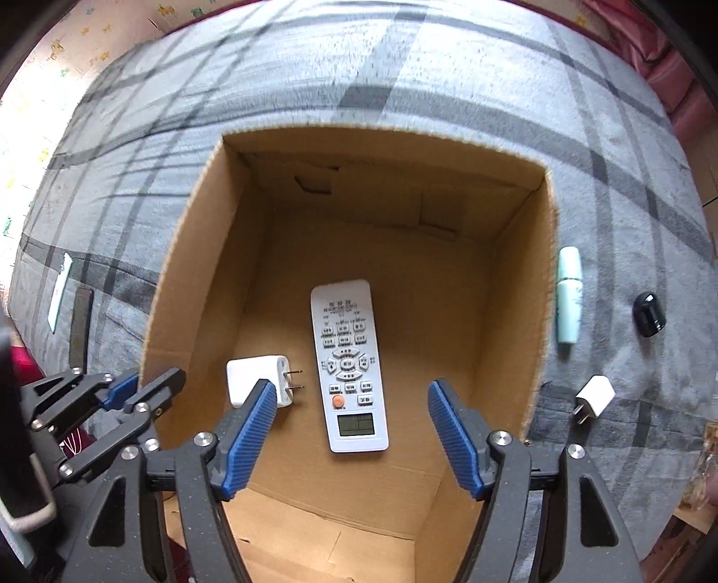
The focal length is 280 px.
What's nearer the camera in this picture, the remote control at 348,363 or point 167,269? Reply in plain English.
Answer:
Point 167,269 is in front.
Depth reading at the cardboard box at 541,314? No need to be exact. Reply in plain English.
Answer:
The cardboard box at 541,314 sits about 11 cm away.
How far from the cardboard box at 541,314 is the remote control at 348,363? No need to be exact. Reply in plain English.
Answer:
Roughly 14 cm.
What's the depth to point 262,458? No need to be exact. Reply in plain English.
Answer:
Somewhere near 22 cm.
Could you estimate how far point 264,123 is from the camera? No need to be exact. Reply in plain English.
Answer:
Maybe 28 cm.
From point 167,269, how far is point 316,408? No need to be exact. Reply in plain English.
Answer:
16 cm
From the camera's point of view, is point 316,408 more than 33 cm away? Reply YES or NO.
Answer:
NO.
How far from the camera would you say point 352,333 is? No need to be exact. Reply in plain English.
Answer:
Point 352,333 sits about 20 cm away.
